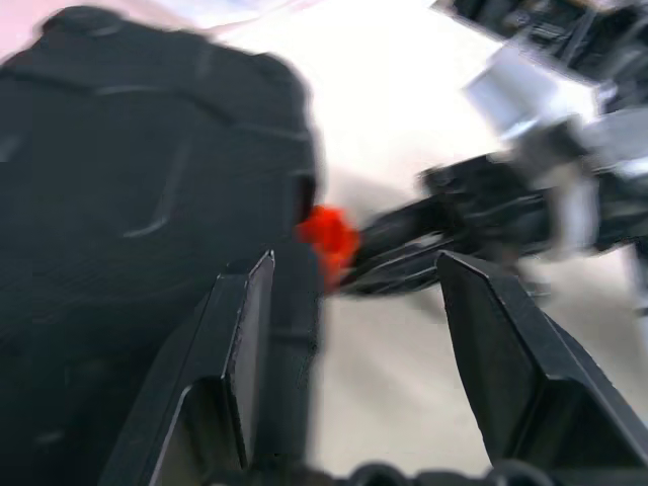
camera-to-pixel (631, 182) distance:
14.7 centimeters
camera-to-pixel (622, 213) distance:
15.9 centimeters
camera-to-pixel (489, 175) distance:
18.9 centimeters
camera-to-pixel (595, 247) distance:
17.4 centimeters
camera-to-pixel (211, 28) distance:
33.3 centimeters
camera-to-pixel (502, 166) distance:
18.7 centimeters
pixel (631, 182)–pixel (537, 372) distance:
12.6 centimeters
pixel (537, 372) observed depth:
6.1 centimeters
